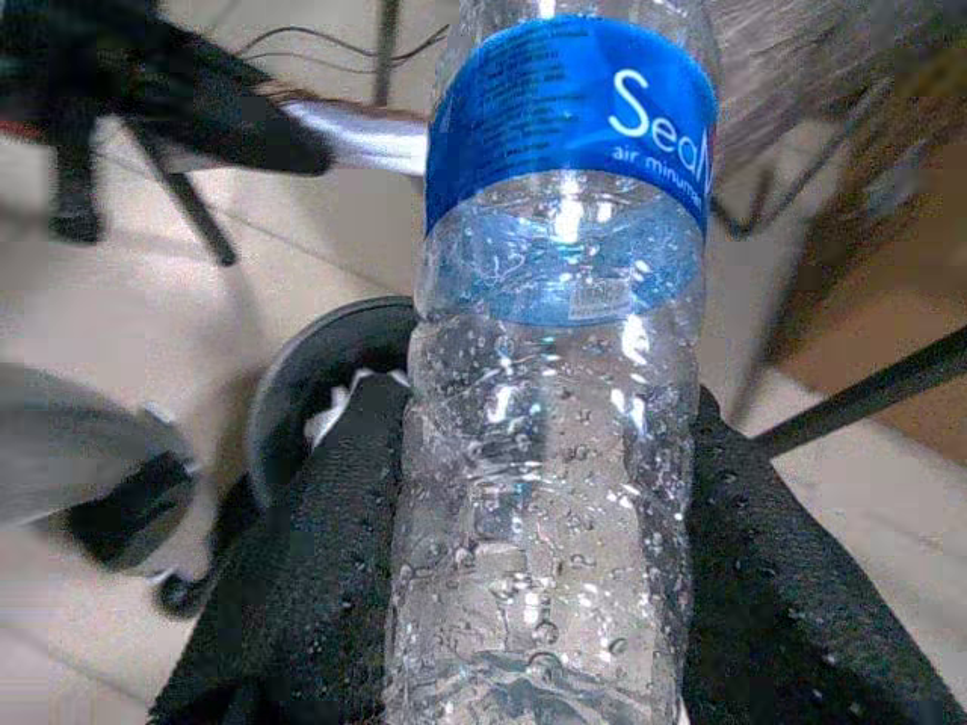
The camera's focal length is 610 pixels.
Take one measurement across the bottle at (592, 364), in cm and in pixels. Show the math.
True size ≈ 3.9 cm
Edge pixels: (409, 354), (697, 371)
Apparent size = √((697 − 409)² + (371 − 354)²) = 289 px
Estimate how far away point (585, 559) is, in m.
0.065
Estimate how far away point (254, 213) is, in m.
0.805
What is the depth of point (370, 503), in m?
0.067
